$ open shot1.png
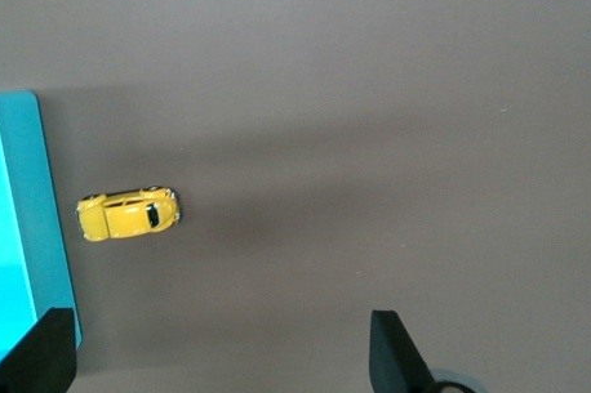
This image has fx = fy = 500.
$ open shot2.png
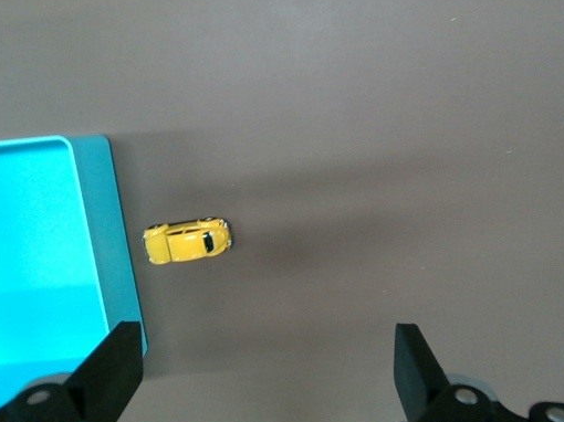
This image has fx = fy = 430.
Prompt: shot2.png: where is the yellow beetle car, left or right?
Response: left

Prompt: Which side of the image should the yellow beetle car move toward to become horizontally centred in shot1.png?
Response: right

